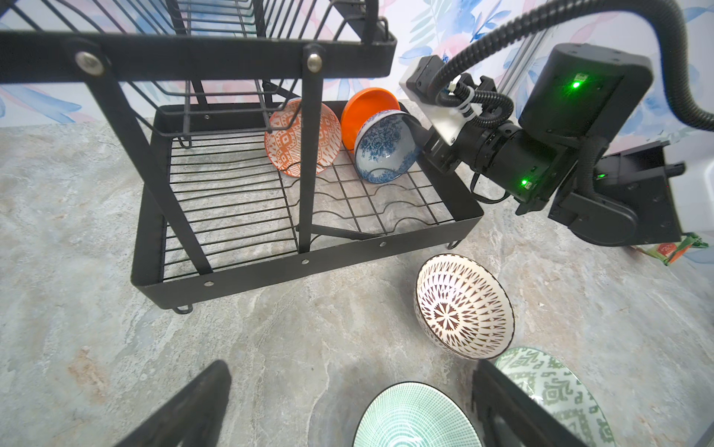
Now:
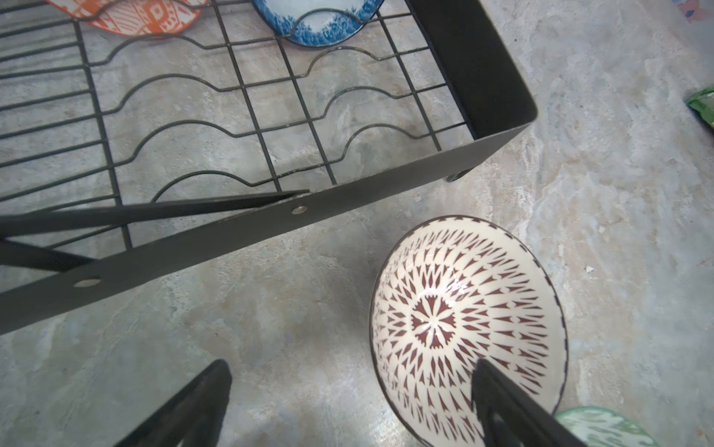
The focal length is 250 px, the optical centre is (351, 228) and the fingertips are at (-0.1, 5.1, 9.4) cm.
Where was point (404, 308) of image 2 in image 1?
[429, 306]
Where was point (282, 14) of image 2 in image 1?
[363, 169]
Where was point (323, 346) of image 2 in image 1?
[385, 326]
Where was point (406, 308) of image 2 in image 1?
[430, 307]
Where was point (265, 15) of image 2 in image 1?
[357, 169]
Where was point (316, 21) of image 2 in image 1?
[376, 172]
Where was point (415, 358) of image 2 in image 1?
[437, 331]
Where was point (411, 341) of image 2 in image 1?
[435, 324]
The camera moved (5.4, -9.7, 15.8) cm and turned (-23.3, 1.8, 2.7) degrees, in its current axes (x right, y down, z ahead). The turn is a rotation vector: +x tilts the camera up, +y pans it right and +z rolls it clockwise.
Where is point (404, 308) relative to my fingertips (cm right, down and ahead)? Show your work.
Same point in image 1: (429, 306)
Lens distortion: small
Corrected for the turn = (429, 306) rotated by (23.3, -1.8, -2.7) degrees = (419, 198)
Parallax in y = 198 - 308 = -110 px
Pixels from centre = 198 - 228 = -30 px
Depth = (focal length * move down - pixels from centre * move ahead) / parallax = (250 * (-9.7) - (-30) * 15.8) / (-110) = (-2425 - (-474)) / (-110) = -1951 / (-110) = 17.7 cm
Right of the camera ~ 3.8 cm
Down from the camera ~ 5.3 cm
From the fingertips = (right, down, depth) - fingertips = (3.8, 5.3, 17.7) - (-0.1, 5.1, 9.4) = (3.9, 0.2, 8.3) cm
Between the fingers? no
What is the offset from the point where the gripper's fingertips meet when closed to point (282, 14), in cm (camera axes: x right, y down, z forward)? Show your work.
Same point in image 1: (363, 169)
Lens distortion: small
Corrected for the turn = (363, 169) rotated by (23.3, -1.8, -2.7) degrees = (351, 42)
Parallax in x = 351 - 282 = 69 px
Pixels from centre = 351 - 351 = 0 px
Depth = (focal length * move right - pixels from centre * move ahead) / parallax = (250 * 5.4 - 0 * 15.8) / 69 = (1350 - 0) / 69 = 1350 / 69 = 19.6 cm
Right of the camera ~ -5.4 cm
Down from the camera ~ -15.7 cm
From the fingertips = (right, down, depth) - fingertips = (-5.4, -15.7, 19.6) - (-0.1, 5.1, 9.4) = (-5.3, -20.8, 10.2) cm
Between the fingers? no
